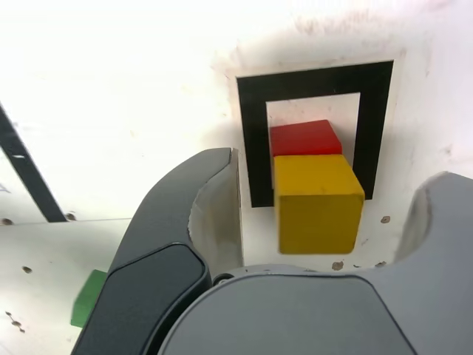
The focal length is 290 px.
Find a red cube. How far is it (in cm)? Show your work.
Pixel: (304, 137)
Edges: (271, 140), (336, 136)
Span in pixels = sqrt((336 - 271)^2 + (140 - 136)^2) = 65 px
Real span: about 4.0 cm
Distance = focal length * real span / span in pixels = 290 * 4.0 / 65 = 17.8 cm
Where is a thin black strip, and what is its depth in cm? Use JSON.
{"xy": [26, 167], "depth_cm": 23.3}
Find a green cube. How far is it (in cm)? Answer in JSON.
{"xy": [88, 298], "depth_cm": 27.2}
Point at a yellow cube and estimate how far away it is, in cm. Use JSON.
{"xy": [318, 201], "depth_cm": 13.5}
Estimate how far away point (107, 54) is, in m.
0.18
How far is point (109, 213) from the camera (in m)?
0.25
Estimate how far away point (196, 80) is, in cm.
18.9
